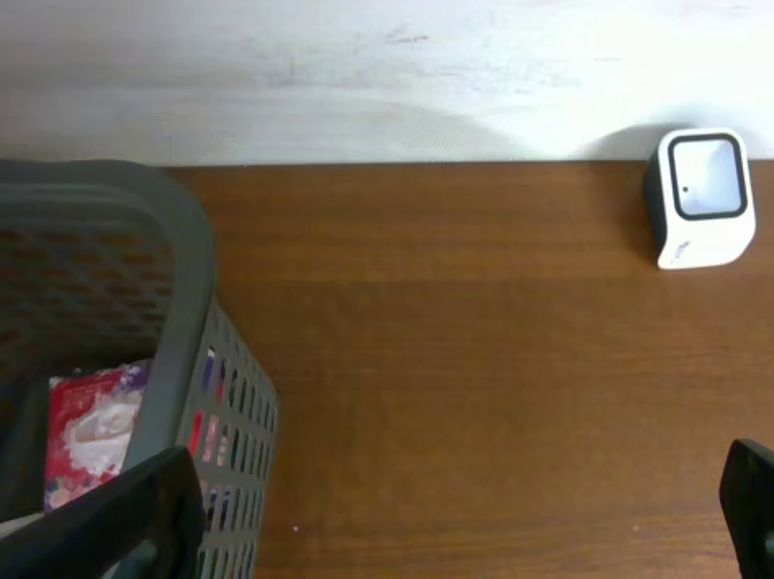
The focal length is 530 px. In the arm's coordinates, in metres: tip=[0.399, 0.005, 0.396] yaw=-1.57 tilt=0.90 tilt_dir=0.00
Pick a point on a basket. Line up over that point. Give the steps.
Basket: at (184, 285)
Going straight down, the gripper lands at: (459, 524)
Offset right in the picture ≈ -0.127 m
Offset up in the picture ≈ 0.092 m
Picture right, in the arm's axes = (cos(yaw), sin(yaw)) = (cos(-1.57), sin(-1.57)) = (0.001, -1.000)
Picture up, in the arm's axes = (-sin(yaw), cos(yaw)) = (1.000, 0.001)
Move = offset right × picture right + offset up × picture up = -0.127 × (0.001, -1.000) + 0.092 × (1.000, 0.001) = (0.092, 0.127) m
Target = tip + move = (0.399, 0.005) + (0.092, 0.127) = (0.491, 0.132) m
Distance to move = √(0.092² + 0.127²) = 0.157 m
Lined up already (within 0.02 m)? 0.157 ≥ 0.02, so no
